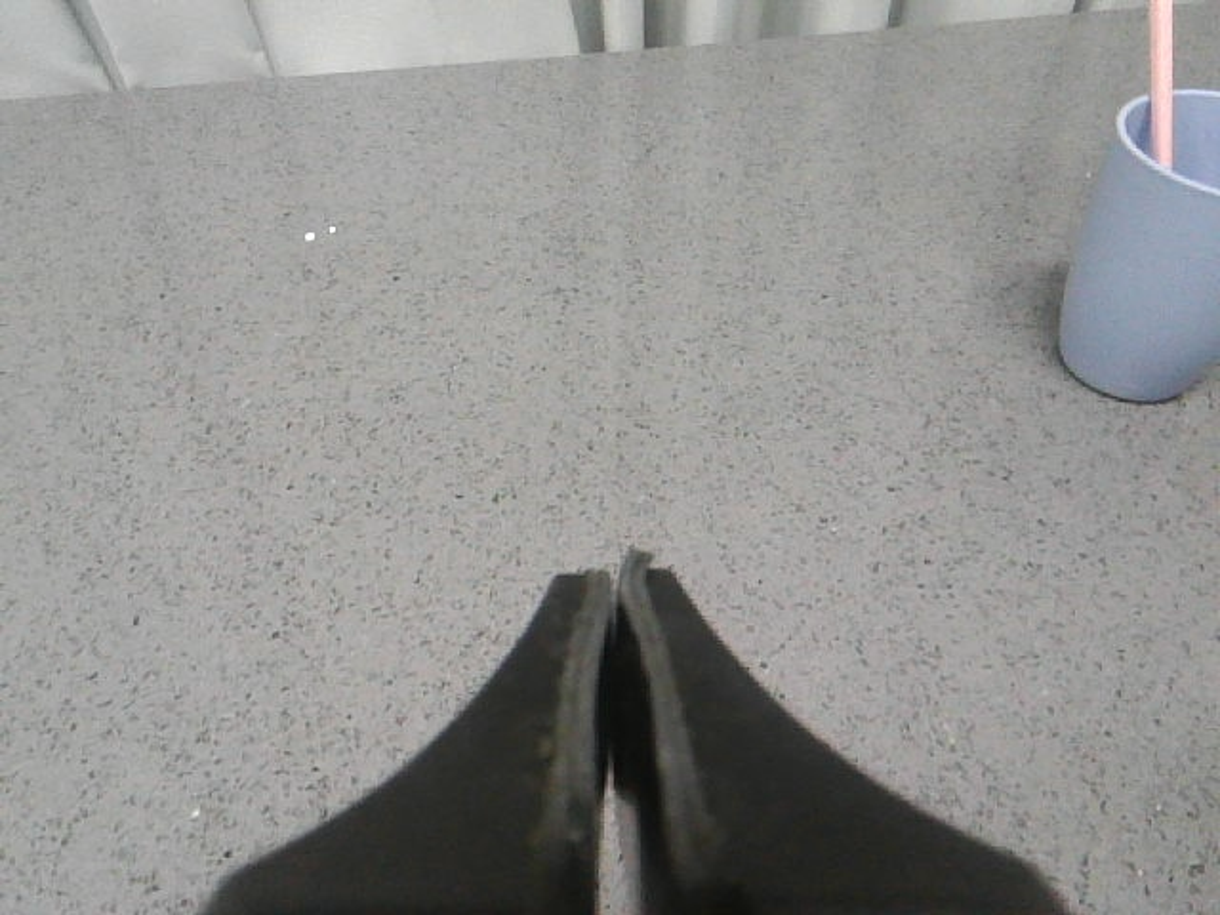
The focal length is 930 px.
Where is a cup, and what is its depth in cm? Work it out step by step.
Location: (1140, 296)
Edges: (1139, 98), (1139, 401)
Apparent span = 401 - 98 = 303 px
Real span ≈ 11.8 cm
Depth = focal length × real span / apparent span = 930 × 11.8 / 303 = 36.2 cm
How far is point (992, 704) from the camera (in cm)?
29.6
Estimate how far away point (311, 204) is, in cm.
49.4
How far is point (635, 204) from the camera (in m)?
0.49
